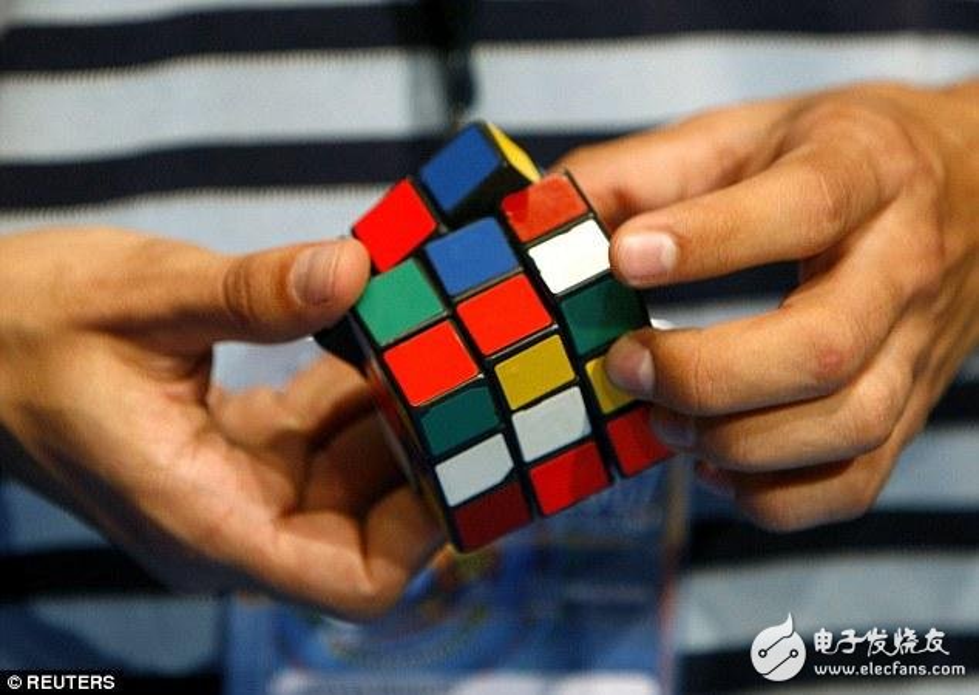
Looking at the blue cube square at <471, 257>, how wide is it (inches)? I'd estimate 0.7 in.
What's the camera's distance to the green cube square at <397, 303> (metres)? Somewhere near 0.390 m.
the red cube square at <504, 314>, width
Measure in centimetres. About 1.7 cm.
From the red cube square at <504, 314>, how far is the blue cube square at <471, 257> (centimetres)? Around 1.5 cm, point to point.
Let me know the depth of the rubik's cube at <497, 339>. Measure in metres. Somewhere near 0.386 m.
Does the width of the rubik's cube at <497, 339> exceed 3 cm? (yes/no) yes
